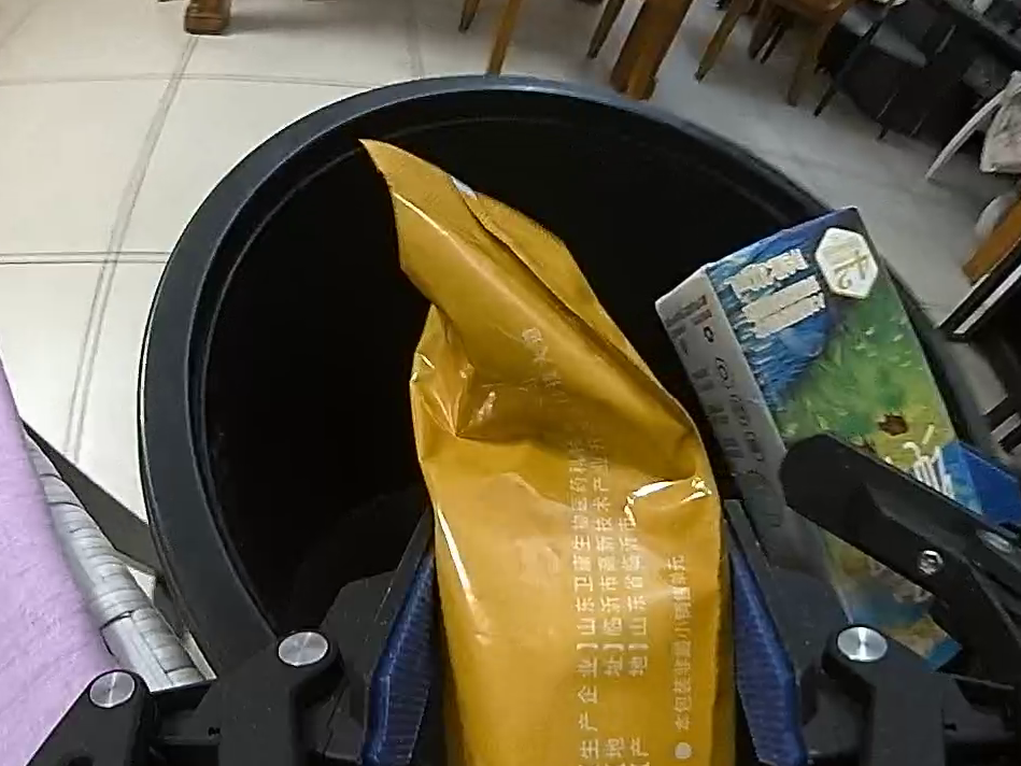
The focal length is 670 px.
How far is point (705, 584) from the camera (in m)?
0.099
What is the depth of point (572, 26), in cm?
212.6
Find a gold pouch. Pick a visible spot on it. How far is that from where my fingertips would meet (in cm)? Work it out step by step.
Where the fingertips would meet: at (580, 534), depth ~ 13.1 cm
Gold pouch: at (568, 473), depth ~ 10.7 cm
Forward = object depth - fingertip depth = 10.7 - 13.1 = -2.4 cm
Right of the fingertips ~ -0.2 cm
Down from the fingertips ~ -1.6 cm
Straight-line distance = sqrt(forward**2 + right**2 + down**2) = sqrt((-2.4)**2 + (-0.2)**2 + (-1.6)**2) = 2.9 cm
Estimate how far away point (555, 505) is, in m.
0.104
